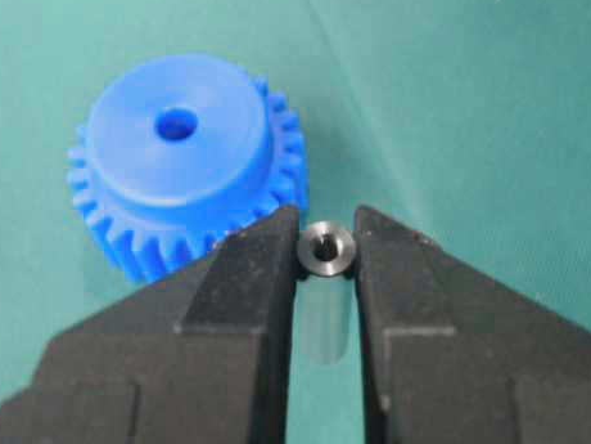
Farther one, the shaft or the spot at x=536, y=53? Answer: spot at x=536, y=53
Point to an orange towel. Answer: Orange towel not visible.
From this vantage point, how far off is the spot at x=145, y=45? Measure in cm. Digits only. Answer: 34.8
